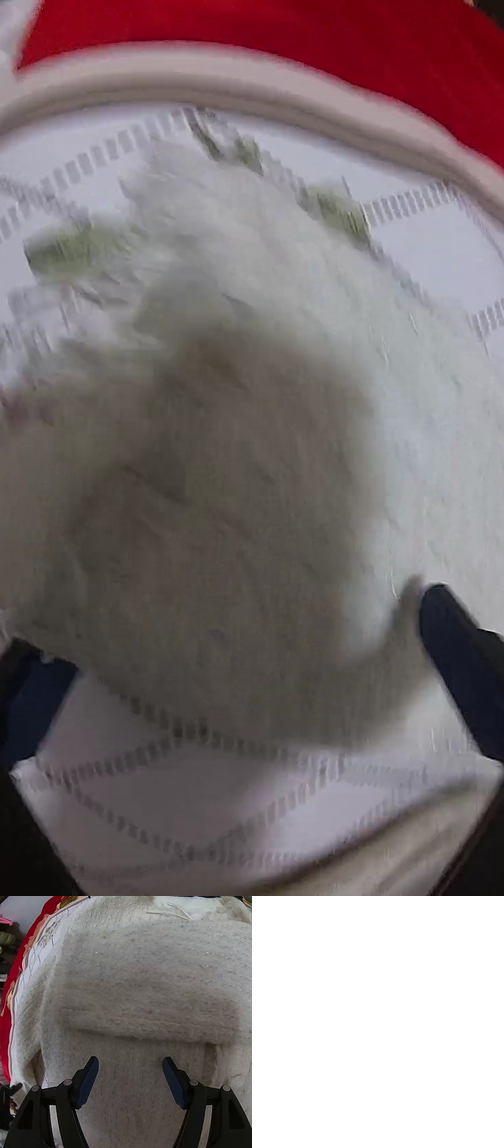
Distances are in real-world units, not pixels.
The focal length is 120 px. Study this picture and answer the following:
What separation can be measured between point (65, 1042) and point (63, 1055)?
0.018 m

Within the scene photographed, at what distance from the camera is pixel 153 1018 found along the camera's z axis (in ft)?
0.399

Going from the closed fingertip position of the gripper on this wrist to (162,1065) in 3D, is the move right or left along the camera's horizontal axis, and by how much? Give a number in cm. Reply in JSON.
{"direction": "right", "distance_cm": 3.6}

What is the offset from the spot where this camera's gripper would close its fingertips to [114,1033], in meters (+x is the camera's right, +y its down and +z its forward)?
(-0.014, -0.030, 0.000)

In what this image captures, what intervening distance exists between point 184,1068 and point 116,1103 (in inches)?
3.54

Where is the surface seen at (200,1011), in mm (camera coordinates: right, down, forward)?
(83, -13, 114)

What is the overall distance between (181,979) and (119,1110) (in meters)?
0.172

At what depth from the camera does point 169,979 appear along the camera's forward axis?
0.398ft

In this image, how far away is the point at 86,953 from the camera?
149mm

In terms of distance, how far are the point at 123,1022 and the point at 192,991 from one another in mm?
84

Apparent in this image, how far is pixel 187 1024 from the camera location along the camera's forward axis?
115 millimetres

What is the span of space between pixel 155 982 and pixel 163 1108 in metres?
0.146

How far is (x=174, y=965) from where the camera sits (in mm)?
123

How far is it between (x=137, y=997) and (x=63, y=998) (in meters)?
0.098

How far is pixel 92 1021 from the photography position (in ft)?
0.437

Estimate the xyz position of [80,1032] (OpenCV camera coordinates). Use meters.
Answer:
(-0.054, 0.012, 0.135)

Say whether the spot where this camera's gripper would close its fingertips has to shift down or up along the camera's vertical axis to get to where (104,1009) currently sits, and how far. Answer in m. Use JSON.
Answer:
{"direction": "up", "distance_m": 0.057}

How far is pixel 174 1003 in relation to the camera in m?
0.119

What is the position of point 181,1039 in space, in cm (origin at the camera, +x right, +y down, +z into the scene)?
(5.9, 1.8, 11.5)

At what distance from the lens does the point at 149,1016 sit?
0.122m

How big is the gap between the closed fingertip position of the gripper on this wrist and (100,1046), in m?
0.035

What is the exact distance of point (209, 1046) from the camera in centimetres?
10.9
